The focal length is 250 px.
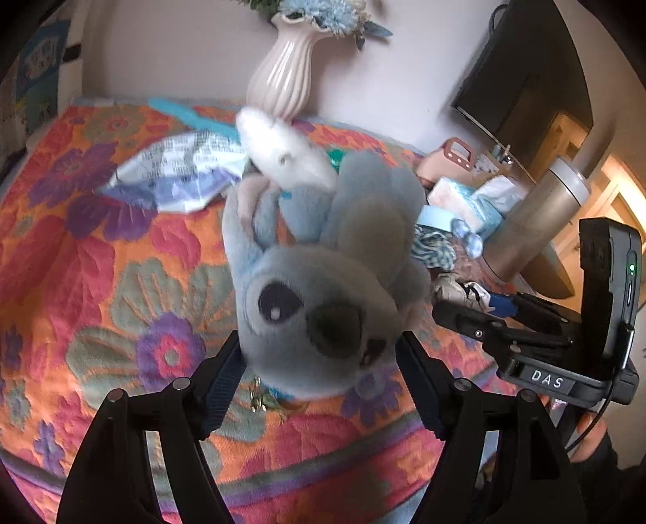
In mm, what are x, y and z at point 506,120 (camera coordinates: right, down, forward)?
(484, -387, 417)

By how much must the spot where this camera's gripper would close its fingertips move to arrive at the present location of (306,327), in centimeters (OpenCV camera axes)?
(-0.5, -1.4, -4.3)

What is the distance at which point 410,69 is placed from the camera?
1.247 ft

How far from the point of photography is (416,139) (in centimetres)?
54.6

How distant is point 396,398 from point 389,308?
0.082 meters

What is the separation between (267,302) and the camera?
0.300ft

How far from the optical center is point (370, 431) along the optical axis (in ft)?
0.397

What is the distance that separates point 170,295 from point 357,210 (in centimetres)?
11.6

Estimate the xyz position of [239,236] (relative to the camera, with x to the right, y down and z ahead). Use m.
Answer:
(-0.036, -0.015, 0.106)

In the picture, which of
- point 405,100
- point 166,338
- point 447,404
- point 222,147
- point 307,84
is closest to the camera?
point 447,404

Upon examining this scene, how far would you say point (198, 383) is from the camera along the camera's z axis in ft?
0.228

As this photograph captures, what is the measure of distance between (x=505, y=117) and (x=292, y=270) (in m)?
0.694

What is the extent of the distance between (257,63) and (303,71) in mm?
135

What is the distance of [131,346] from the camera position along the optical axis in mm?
100

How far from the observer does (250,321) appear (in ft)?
0.305

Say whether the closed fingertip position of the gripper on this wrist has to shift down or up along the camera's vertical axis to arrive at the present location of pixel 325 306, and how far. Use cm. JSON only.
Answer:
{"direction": "up", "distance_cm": 2.2}

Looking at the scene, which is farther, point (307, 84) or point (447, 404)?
point (307, 84)

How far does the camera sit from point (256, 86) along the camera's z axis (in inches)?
10.46

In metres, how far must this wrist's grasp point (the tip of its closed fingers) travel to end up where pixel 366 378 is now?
0.046

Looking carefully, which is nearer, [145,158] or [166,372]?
[166,372]

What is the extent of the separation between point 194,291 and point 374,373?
124mm

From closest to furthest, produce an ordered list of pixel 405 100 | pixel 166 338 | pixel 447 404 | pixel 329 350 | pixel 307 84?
1. pixel 447 404
2. pixel 329 350
3. pixel 166 338
4. pixel 307 84
5. pixel 405 100

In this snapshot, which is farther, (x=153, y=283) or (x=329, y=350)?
(x=153, y=283)

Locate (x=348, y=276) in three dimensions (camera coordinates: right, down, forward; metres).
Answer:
(0.011, 0.003, 0.097)

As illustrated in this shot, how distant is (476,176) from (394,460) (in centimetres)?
67.3

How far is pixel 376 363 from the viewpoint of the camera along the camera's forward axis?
99mm

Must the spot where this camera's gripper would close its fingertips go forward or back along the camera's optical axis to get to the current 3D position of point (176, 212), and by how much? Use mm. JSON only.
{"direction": "forward", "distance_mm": 35}
